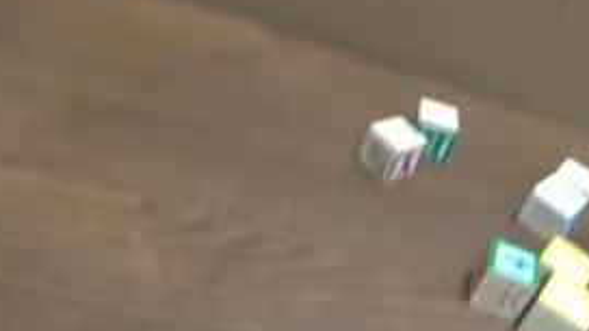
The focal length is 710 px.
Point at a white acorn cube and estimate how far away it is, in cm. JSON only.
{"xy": [397, 143], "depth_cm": 46.7}
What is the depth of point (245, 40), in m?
0.584
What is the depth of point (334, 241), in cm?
41.9
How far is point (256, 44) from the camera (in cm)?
58.2
